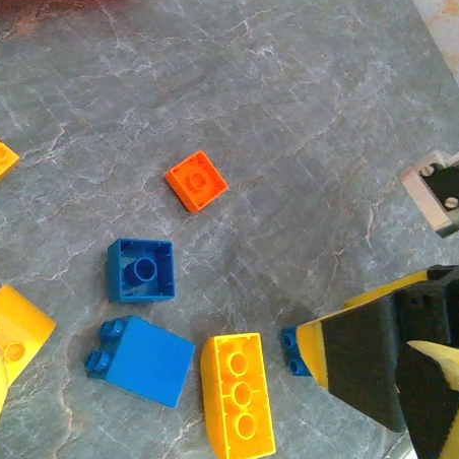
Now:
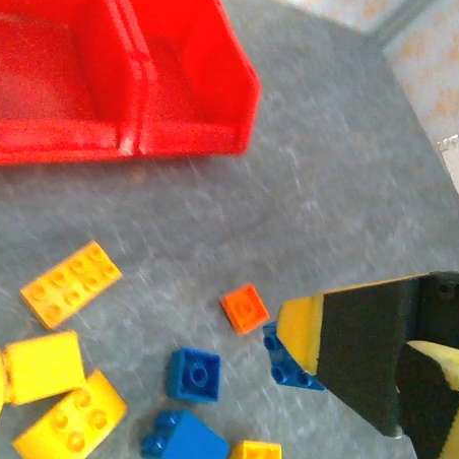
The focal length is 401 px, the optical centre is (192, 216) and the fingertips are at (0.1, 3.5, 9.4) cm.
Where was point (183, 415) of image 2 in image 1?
[129, 322]
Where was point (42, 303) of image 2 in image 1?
out of view
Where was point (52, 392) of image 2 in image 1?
out of view
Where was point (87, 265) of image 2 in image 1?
out of view
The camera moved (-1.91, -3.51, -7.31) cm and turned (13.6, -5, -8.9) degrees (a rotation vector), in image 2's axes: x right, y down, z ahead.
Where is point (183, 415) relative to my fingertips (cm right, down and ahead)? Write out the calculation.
In image 1: (129, 322)
Lens distortion: small
Corrected for the turn = (129, 322) rotated by (-13.6, 5, 8.9) degrees = (136, 421)
Parallax in x = 136 - 183 = -47 px
Pixels from centre = 136 - 192 = -56 px
Depth = (focal length * move right - pixels from centre * move ahead) / parallax = (401 * (-1.91) - (-56) * (-7.31)) / (-47) = (-765.91 - 409.36) / (-47) = -1175.27 / (-47) = 25.0 cm
Right of the camera = (x - centre x) * depth / focal length = (183 - 192) * 25.0 / 401 = -0.6 cm
Down from the camera = (y - centre y) * depth / focal length = (415 - 216) * 25.0 / 401 = 12.4 cm
From the fingertips = (right, down, depth) - fingertips = (-0.6, 12.4, 25.0) - (0.1, 3.5, 9.4) = (-0.7, 8.9, 15.6) cm
Would closing now pinch that exact spot? no
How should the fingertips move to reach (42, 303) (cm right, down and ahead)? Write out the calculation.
In image 1: out of view, so can't triangulate
Depth ≈ 26.0 cm
Right of the camera ≈ -9.9 cm
Down from the camera ≈ 5.7 cm
From the fingertips = (right, down, depth) - fingertips = (-9.9, 5.7, 26.0) - (0.1, 3.5, 9.4) = (-10.0, 2.2, 16.6) cm
Would closing now pinch that exact spot? no
